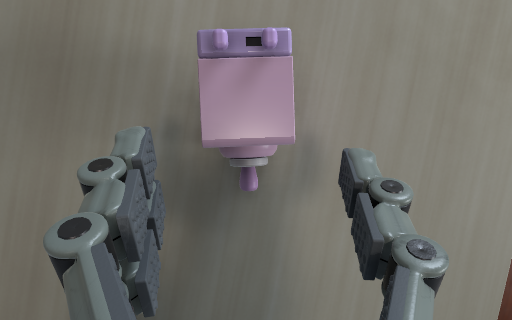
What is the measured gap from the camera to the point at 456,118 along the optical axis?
0.818ft

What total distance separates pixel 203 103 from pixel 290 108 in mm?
42

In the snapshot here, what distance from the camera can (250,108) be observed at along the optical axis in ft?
0.547

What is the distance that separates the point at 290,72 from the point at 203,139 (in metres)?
0.053

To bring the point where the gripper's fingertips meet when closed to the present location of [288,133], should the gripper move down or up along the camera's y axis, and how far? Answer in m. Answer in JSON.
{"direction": "up", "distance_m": 0.020}

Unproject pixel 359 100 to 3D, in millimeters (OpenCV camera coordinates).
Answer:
(74, -43, 245)

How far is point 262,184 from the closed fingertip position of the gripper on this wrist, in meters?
0.101

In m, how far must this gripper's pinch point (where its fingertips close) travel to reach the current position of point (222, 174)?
0.101

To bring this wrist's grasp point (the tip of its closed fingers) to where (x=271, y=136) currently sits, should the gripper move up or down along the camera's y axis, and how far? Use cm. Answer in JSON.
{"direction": "up", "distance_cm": 1.9}

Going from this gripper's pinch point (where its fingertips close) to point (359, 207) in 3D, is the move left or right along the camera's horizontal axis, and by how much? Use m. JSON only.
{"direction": "right", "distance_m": 0.038}

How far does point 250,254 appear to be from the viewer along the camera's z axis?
0.250 m

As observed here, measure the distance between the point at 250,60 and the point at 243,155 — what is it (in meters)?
0.047

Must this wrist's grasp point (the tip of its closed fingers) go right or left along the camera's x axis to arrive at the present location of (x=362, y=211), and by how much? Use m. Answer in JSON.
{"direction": "right", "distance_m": 0.037}

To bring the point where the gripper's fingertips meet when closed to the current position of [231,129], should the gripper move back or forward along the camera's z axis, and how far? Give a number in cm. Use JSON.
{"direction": "forward", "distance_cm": 2.1}

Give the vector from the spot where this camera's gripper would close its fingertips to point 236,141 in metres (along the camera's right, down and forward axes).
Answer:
(-0.007, -0.016, 0.022)

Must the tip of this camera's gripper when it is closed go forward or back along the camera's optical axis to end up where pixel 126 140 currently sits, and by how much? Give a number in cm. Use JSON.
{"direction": "back", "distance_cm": 2.0}

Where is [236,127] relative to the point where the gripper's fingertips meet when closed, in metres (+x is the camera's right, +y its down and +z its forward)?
(-0.007, -0.023, 0.021)

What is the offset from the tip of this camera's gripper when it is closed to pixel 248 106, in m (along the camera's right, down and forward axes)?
(-0.001, -0.033, 0.021)

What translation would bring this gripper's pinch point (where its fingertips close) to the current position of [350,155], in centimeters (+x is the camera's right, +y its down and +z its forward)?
(4.1, -0.9, -0.5)

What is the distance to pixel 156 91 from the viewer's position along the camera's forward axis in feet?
0.782
